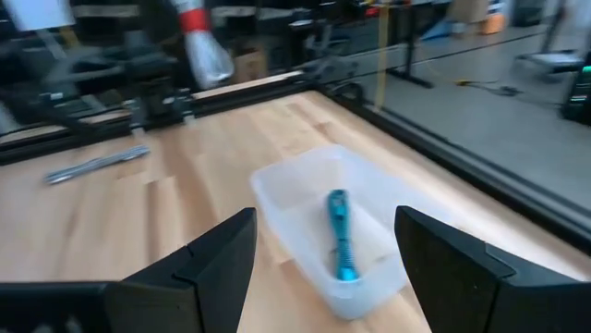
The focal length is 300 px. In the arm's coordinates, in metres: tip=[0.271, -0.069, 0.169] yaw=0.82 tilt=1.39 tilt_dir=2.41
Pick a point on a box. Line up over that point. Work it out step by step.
Box: at (276, 185)
Where the gripper would land: below the image
Error right in the image: about -0.054 m
Error up in the image: about 0.225 m
Image right, in the arm's axes = (cos(yaw), sin(yaw)) = (cos(0.82), sin(0.82)) = (0.682, 0.731)
Image up, in the arm's axes = (-sin(yaw), cos(yaw)) = (-0.731, 0.682)
Move = error right * image right + error up * image up = -0.054 * (0.682, 0.731) + 0.225 * (-0.731, 0.682) = (-0.201, 0.114) m
Goal = tip + move = (0.271, -0.069) + (-0.201, 0.114) = (0.070, 0.045) m
Distance to move = sqrt((-0.201)^2 + 0.114^2) = 0.231 m
Lined up to begin with (within 0.02 m)? 0.231 >= 0.02, so no
